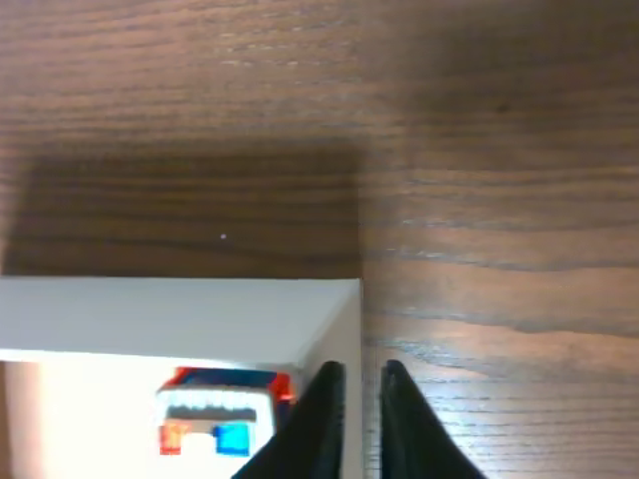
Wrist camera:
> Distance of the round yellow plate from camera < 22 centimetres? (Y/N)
I can't find the round yellow plate in this picture.
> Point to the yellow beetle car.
No yellow beetle car in view, so I can't say.
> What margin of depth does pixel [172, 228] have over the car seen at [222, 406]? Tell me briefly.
Pixel [172, 228] is 9 centimetres farther back.
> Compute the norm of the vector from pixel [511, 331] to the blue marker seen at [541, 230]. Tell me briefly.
The camera can't see the blue marker from here.
